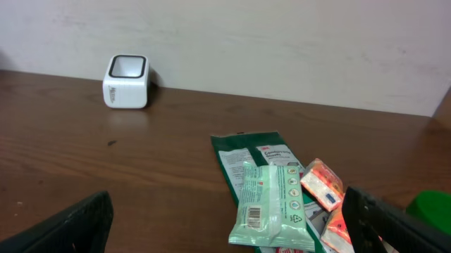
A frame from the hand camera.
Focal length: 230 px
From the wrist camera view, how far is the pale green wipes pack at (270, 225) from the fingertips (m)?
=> 0.170m
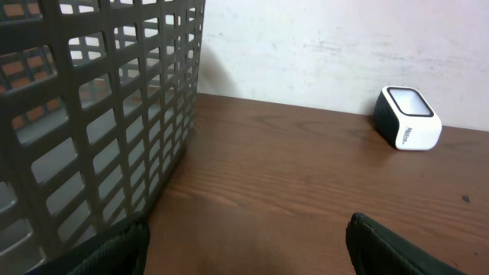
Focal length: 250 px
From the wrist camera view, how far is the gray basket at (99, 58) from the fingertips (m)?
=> 0.119m
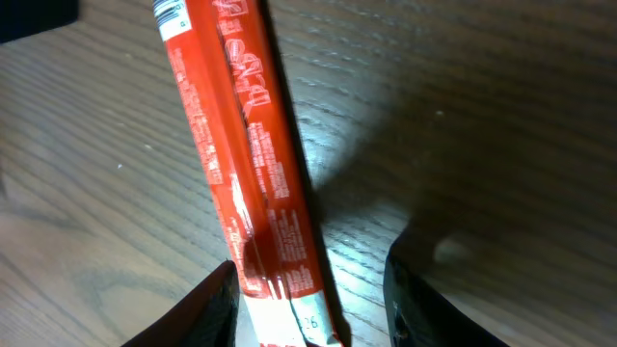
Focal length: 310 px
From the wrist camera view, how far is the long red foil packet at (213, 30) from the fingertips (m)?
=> 0.077m
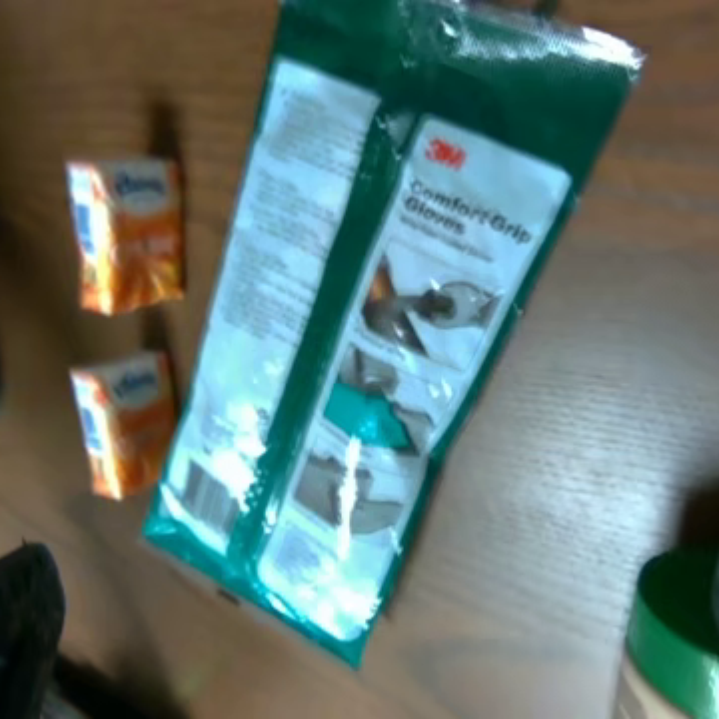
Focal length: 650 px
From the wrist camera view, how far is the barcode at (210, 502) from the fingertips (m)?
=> 0.255m
